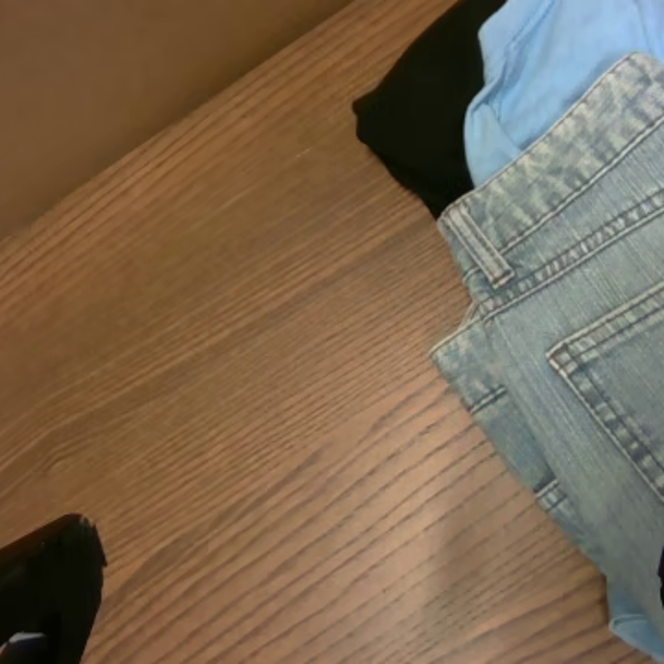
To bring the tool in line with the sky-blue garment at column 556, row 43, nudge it right.
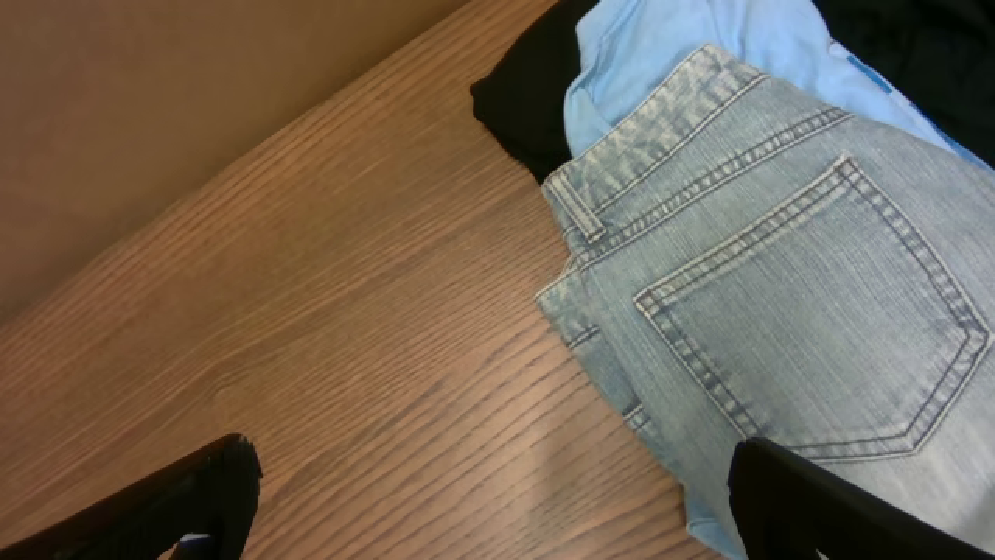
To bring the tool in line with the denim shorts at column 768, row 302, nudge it right.
